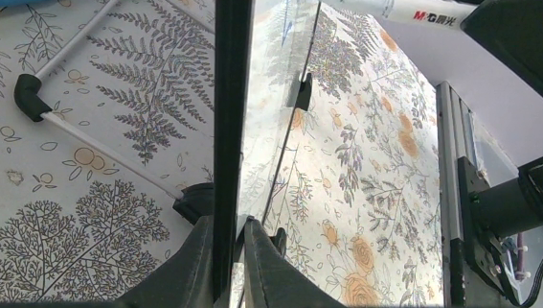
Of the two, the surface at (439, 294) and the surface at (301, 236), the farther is the surface at (439, 294).
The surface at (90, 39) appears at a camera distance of 24.8cm.
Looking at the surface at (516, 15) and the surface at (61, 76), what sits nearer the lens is the surface at (516, 15).
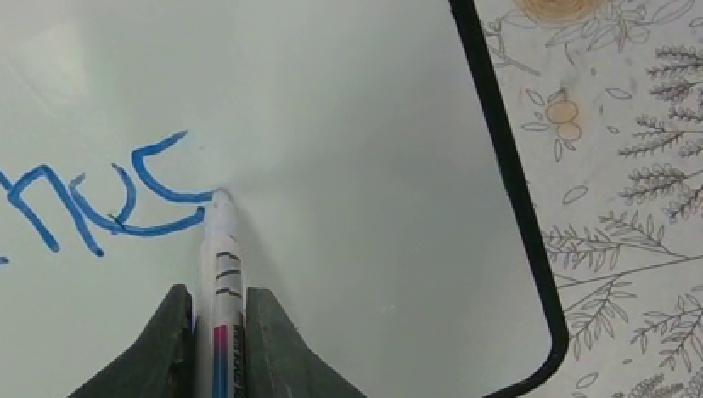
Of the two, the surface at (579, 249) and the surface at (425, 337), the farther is the surface at (579, 249).
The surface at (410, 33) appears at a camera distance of 18.8cm.
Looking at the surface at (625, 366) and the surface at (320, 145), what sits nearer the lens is the surface at (320, 145).
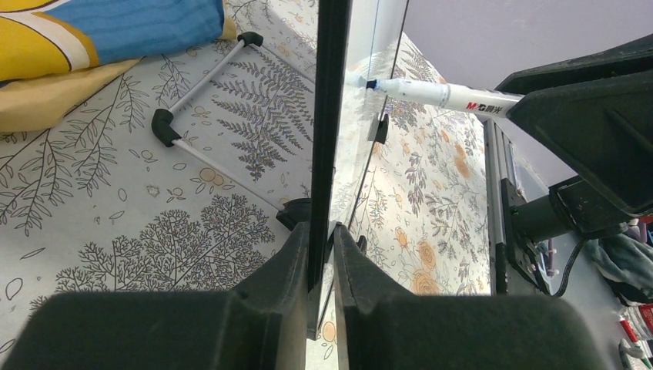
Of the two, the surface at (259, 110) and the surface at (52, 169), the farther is the surface at (259, 110).
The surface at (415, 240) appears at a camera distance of 33.6cm.
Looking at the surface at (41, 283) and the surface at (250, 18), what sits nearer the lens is the surface at (41, 283).
